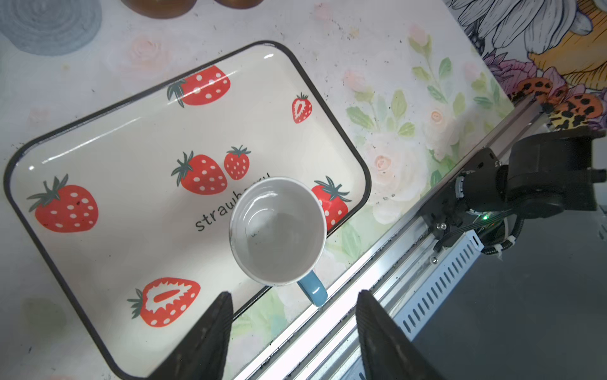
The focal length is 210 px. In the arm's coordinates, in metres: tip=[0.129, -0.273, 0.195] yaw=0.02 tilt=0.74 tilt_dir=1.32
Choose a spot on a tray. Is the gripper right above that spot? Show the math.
Tray: at (125, 187)
Spot straight below the gripper: (270, 277)
Gap right in the picture ≈ -0.154 m
Gap up in the picture ≈ 0.081 m
Picture right, in the arm's axes = (cos(yaw), sin(yaw)) = (cos(0.02), sin(0.02)) = (1.000, 0.020)
Picture up, in the arm's axes = (-sin(yaw), cos(yaw)) = (-0.020, 1.000)
Move = gap right * picture right + gap up * picture up = -0.154 * (1.000, 0.020) + 0.081 * (-0.020, 1.000) = (-0.156, 0.078) m
Goal = tip + move = (0.129, -0.273) + (-0.156, 0.078) = (-0.027, -0.195) m
Length of the move = sqrt((-0.156)^2 + 0.078^2) = 0.174 m
Lined up (within 0.02 m)? 0.174 >= 0.02, so no
